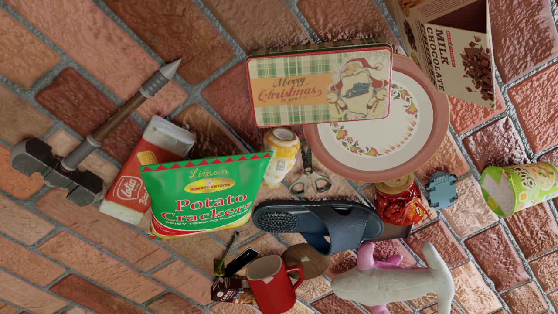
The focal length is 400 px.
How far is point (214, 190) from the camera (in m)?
0.64
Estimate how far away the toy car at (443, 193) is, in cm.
78.0
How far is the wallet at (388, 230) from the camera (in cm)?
84.4
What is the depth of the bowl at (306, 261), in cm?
89.1
